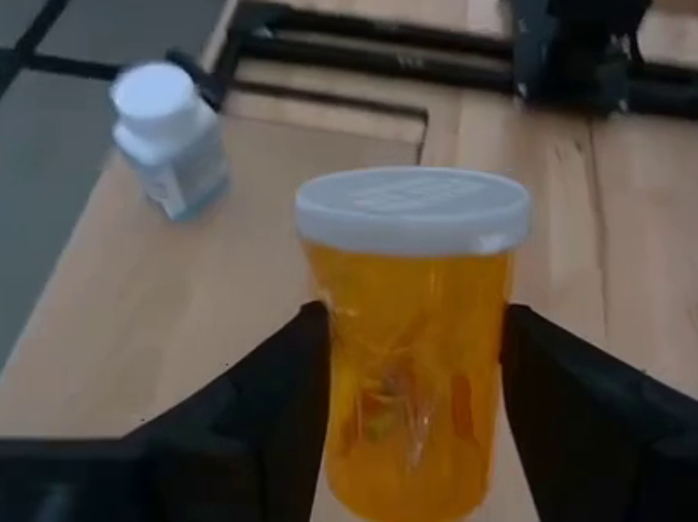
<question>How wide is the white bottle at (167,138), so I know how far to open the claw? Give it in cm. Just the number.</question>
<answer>5.4</answer>
